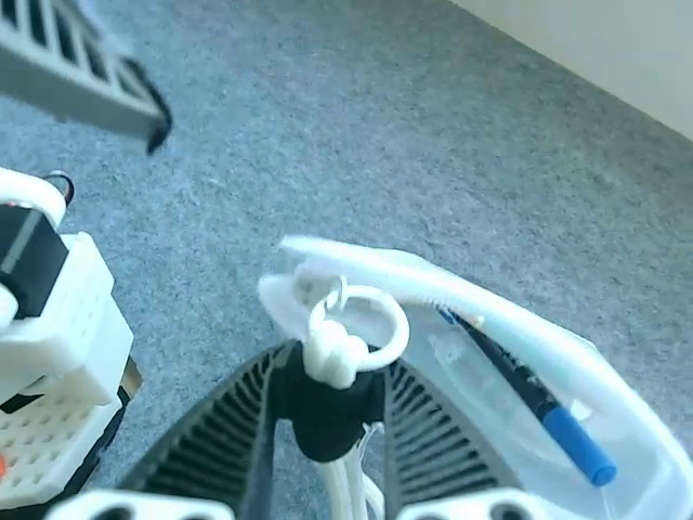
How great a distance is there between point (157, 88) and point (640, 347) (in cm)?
43.5

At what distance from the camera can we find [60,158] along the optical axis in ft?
1.213

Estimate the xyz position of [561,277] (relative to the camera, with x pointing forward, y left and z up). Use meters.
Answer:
(0.340, -0.140, -0.012)

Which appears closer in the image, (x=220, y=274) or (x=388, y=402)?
(x=388, y=402)

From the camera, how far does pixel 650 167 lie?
0.427 metres

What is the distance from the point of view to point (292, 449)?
255 millimetres

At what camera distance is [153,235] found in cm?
33.4

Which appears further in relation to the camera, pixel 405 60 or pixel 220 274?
pixel 405 60

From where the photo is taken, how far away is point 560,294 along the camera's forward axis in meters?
0.331

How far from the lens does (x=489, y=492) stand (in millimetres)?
77

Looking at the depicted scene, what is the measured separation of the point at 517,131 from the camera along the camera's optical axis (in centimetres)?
44.3

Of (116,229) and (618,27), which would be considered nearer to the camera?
(116,229)

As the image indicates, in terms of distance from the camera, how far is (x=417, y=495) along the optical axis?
0.079 metres

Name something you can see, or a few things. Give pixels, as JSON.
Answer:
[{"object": "blue-capped pen", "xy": [543, 410]}]

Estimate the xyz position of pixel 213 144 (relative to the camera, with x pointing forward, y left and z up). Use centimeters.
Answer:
(39.7, 11.8, 9.4)

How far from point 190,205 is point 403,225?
15.6 centimetres

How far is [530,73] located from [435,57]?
9.9 cm
